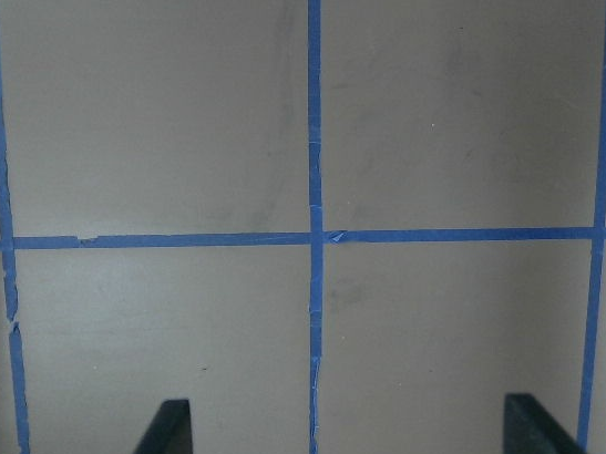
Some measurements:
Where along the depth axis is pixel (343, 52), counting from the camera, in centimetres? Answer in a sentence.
It's about 39.6cm away.
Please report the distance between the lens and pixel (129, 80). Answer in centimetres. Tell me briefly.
Maybe 39.1cm.
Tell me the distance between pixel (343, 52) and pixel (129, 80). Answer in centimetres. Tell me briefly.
About 16.6cm.
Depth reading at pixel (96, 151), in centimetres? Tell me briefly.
Roughly 39.7cm.
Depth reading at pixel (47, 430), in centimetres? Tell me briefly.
Around 42.9cm.
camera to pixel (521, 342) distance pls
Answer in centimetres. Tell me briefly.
About 44.0cm.
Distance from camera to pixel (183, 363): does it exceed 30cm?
Yes
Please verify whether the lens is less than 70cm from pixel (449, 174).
Yes
